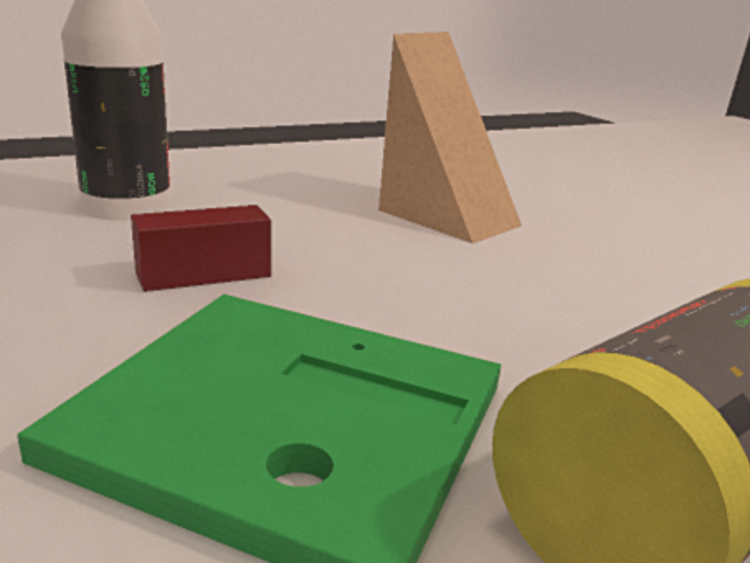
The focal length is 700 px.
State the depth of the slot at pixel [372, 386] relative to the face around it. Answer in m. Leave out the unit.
0.004

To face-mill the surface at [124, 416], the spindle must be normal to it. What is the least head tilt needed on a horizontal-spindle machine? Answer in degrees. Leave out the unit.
90

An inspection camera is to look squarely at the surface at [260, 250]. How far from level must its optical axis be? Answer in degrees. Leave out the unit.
0

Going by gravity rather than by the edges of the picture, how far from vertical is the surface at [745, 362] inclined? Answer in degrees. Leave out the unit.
71

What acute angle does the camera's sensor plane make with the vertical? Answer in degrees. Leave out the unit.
24

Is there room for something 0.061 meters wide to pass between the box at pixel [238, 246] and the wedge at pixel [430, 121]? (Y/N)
Y

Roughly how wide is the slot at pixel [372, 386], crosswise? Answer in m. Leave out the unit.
0.018

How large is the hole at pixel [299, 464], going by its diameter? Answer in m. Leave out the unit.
0.022

